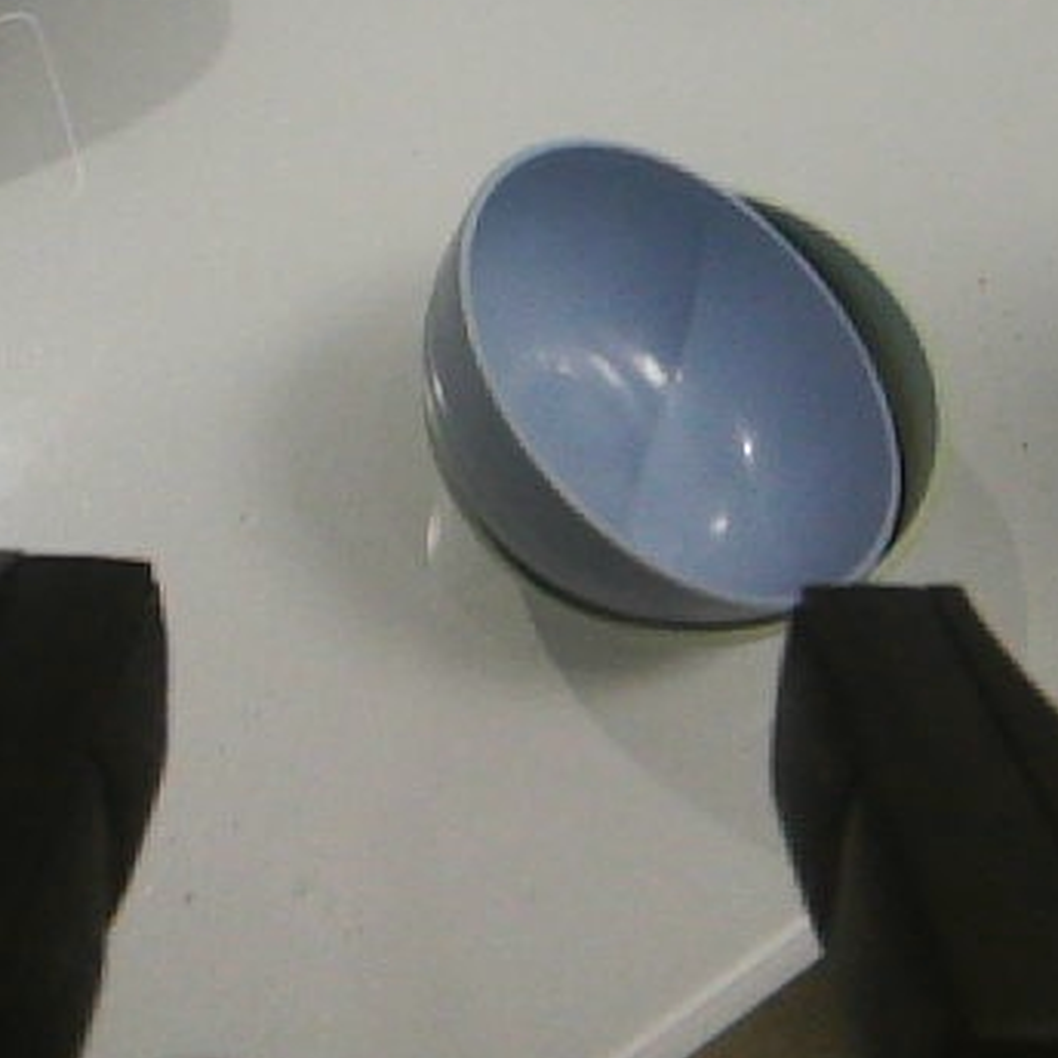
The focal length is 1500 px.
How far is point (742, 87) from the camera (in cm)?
51.3
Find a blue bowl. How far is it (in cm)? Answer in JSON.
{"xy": [653, 395], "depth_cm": 43.6}
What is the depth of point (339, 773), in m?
0.39
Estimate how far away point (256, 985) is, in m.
0.37
